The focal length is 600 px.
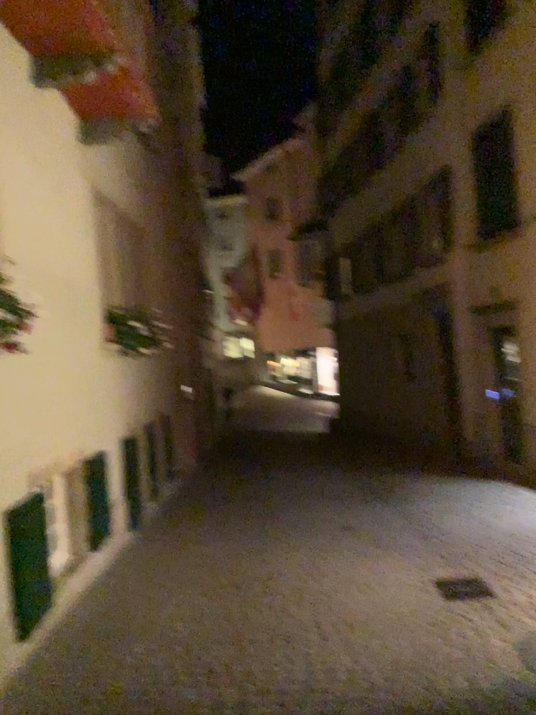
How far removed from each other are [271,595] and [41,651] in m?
1.75

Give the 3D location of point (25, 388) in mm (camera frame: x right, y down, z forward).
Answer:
(-1543, 246, 3814)

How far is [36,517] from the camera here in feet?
12.3

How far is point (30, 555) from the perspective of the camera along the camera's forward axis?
366 cm

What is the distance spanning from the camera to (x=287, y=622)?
4242mm

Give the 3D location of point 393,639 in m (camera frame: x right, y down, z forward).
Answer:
(0.83, 1.89, 3.89)

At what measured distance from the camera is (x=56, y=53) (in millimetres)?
4258

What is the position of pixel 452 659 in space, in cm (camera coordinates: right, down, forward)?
(111, 186, 359)

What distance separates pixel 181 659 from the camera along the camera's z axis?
373 centimetres

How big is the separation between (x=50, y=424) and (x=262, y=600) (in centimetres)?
214

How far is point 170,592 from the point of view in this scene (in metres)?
5.00

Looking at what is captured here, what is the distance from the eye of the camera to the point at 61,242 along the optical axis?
4531 millimetres

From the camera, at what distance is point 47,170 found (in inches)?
171

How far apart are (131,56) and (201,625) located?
4.22 metres

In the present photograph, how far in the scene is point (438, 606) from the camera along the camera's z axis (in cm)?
444
